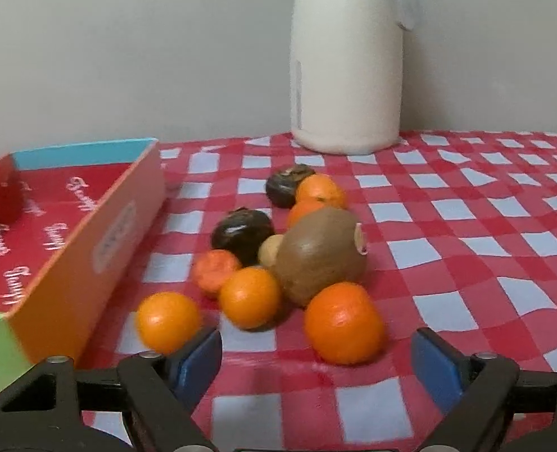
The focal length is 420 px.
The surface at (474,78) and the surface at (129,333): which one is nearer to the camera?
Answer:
surface at (129,333)
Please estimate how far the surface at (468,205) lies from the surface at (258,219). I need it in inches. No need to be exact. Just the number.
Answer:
8
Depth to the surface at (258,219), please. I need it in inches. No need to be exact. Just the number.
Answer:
10
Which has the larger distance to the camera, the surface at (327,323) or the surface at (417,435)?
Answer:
surface at (327,323)
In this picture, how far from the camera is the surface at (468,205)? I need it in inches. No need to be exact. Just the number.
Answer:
13
